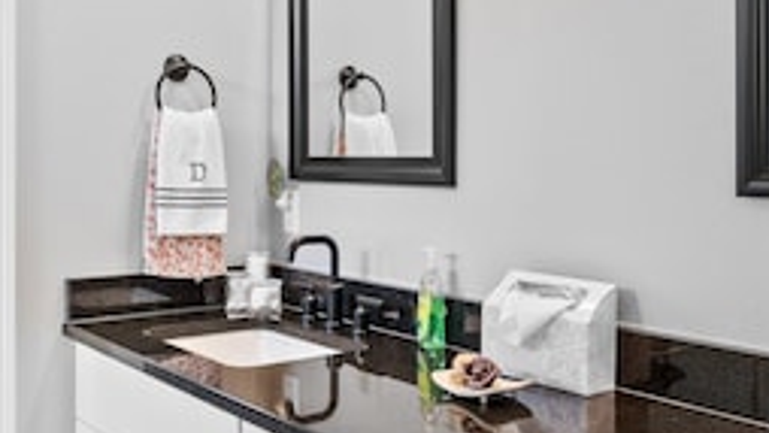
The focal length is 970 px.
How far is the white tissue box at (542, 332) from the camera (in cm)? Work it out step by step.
Edge pixels: (481, 332), (618, 332)
Actual size ≈ 21.6 cm
Apparent size = 618 - 481 = 137 px
Distance = focal length × actual size / apparent size = 970 × 21.6 / 137 = 152.9 cm
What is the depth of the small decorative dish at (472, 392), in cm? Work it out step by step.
Edge pixels: (431, 375), (528, 387)
Actual size ≈ 14.9 cm
Apparent size = √((528 - 431)² + (387 - 375)²) = 98 px
Distance = focal length × actual size / apparent size = 970 × 14.9 / 98 = 147.5 cm
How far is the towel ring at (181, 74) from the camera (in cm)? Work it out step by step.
Edge pixels: (153, 88), (217, 88)
Actual size ≈ 14.7 cm
Apparent size = 217 - 153 = 64 px
Distance = focal length × actual size / apparent size = 970 × 14.7 / 64 = 222.8 cm
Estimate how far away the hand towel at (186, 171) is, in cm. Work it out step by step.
Edge pixels: (191, 110), (190, 236)
Actual size ≈ 27.8 cm
Apparent size = √((191 - 190)² + (236 - 110)²) = 126 px
Distance = focal length × actual size / apparent size = 970 × 27.8 / 126 = 214.0 cm
